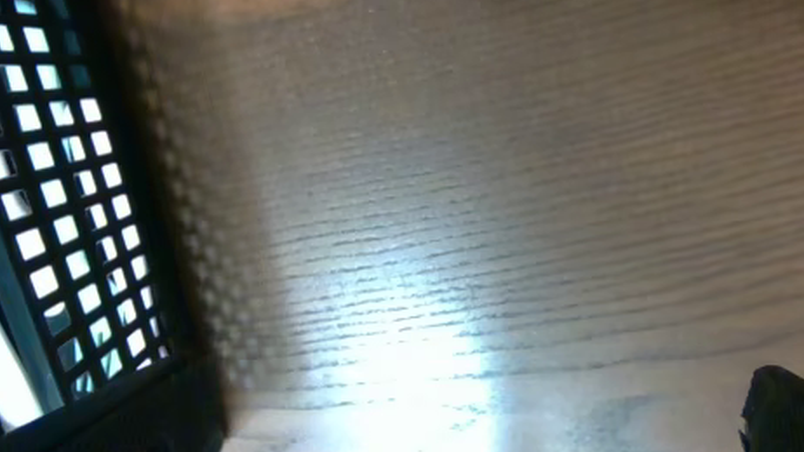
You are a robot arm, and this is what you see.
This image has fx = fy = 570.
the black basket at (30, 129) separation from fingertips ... 6.7 in
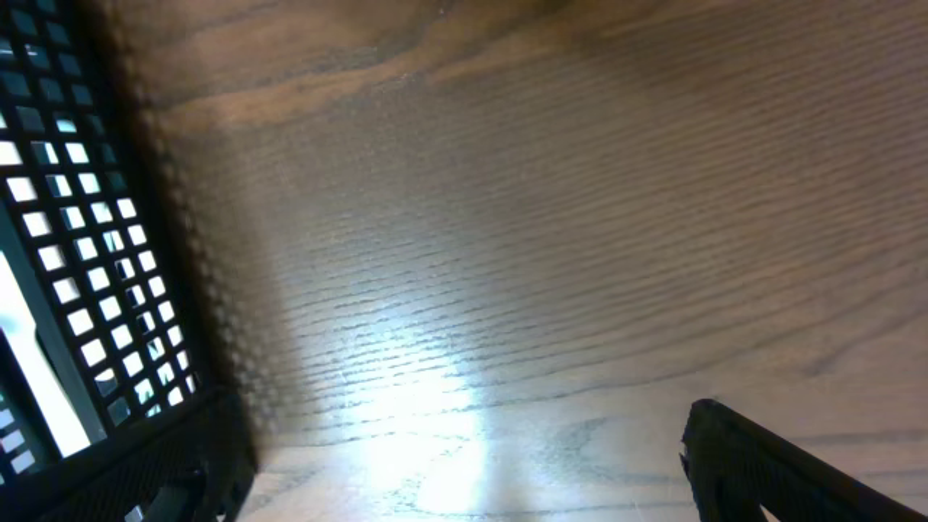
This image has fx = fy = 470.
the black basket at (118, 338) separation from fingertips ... 6.4 in
